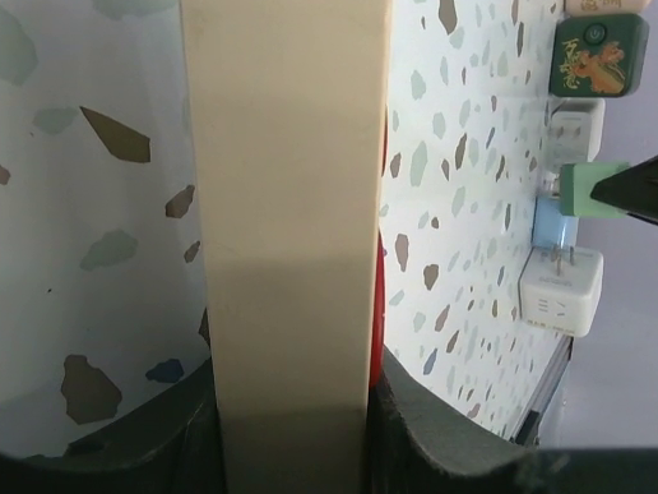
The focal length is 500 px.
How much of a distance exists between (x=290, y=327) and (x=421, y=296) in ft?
0.599

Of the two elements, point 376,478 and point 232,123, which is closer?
point 232,123

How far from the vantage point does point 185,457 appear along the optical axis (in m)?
0.074

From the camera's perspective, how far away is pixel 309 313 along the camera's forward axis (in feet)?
0.282

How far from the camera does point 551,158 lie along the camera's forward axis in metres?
0.414

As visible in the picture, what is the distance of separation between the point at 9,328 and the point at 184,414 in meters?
0.042

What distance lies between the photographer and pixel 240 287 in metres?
0.083

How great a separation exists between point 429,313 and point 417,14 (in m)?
0.149

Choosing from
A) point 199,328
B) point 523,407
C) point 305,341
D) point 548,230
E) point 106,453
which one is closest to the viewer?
point 106,453

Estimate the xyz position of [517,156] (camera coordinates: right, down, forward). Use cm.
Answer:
(13.5, -6.5, 35.6)

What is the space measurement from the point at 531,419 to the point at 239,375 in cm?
55.7

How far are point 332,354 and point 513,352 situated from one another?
0.410m

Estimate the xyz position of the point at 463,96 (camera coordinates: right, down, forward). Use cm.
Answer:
(7.0, -7.8, 26.0)

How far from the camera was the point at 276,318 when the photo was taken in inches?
3.38

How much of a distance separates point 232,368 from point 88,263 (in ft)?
0.148

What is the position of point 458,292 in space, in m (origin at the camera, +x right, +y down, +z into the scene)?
(0.080, 0.028, 0.306)

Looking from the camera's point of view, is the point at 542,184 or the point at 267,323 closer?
the point at 267,323

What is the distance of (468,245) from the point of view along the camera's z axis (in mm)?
306

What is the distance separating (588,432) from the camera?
0.757 meters

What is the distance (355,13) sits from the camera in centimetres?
7.0

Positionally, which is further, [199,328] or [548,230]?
[548,230]

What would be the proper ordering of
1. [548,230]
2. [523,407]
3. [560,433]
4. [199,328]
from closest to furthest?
1. [199,328]
2. [548,230]
3. [523,407]
4. [560,433]

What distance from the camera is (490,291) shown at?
0.359 meters
